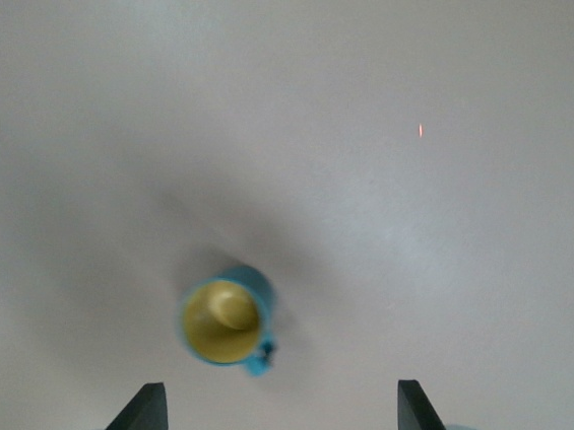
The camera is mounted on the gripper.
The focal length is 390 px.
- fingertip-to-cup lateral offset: Left 7.8 centimeters
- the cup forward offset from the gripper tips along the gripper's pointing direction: 27.1 centimeters
